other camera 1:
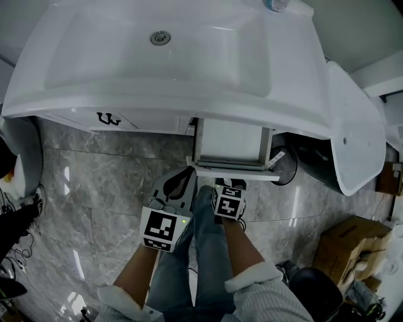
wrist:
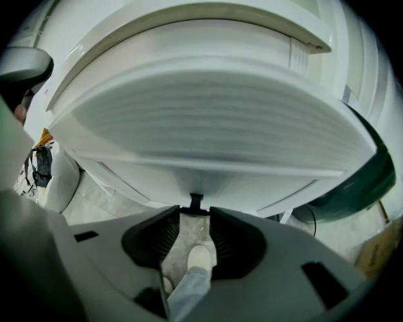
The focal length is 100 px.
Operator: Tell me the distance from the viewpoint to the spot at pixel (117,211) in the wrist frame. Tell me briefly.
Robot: Approximately 53.2 cm.
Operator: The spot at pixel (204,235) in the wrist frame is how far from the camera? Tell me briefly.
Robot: 47.3 cm, roughly.
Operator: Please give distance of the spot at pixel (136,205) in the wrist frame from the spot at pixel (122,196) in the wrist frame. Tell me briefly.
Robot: Best guess: 17.0 cm.
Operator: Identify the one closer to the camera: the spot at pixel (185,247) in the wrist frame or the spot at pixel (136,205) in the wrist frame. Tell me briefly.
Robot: That would be the spot at pixel (185,247) in the wrist frame.
